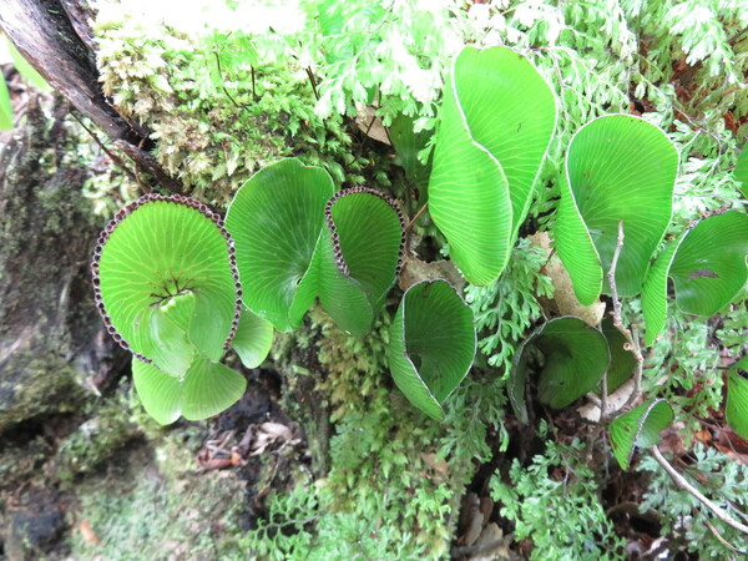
**In this image, which is closer: the dry twig at [622, 329] or the green fan-shaped leaf at [489, 155]?**
Looking at the dry twig at [622, 329] and the green fan-shaped leaf at [489, 155], the camera sits closer to the green fan-shaped leaf.

**How far away from the viewer does the spot at [670, 338] sit?**
The spot at [670, 338] appears at a camera distance of 12.1 inches.

**how far is it the green fan-shaped leaf at [489, 155] to the dry twig at [622, 329]**
Going straight from the green fan-shaped leaf at [489, 155] to the dry twig at [622, 329] covers 4.5 inches.

**How distant is the spot at [111, 69] from the spot at [158, 220]?**
The 3D distance between the spot at [158, 220] and the spot at [111, 69] comes to 4.6 inches.

**From the camera, how far is the spot at [158, 220]?**
Relative to the camera, the spot at [158, 220] sits at a depth of 8.3 inches.

